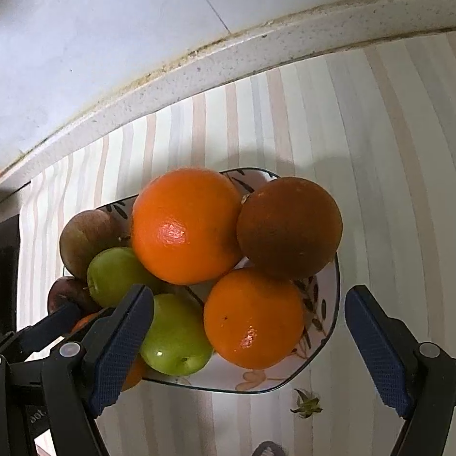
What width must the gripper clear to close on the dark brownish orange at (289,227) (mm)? The physical width of the dark brownish orange at (289,227) comes out to 54 mm.
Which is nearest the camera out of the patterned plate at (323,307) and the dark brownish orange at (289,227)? From the camera's viewpoint, the closer of the patterned plate at (323,307) and the dark brownish orange at (289,227) is the dark brownish orange.
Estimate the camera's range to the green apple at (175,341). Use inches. Along the camera's viewing axis, the green apple at (175,341) is 6.7 in out.
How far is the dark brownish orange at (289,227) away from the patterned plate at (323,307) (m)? The direct distance between the dark brownish orange at (289,227) and the patterned plate at (323,307) works out to 0.064 m.
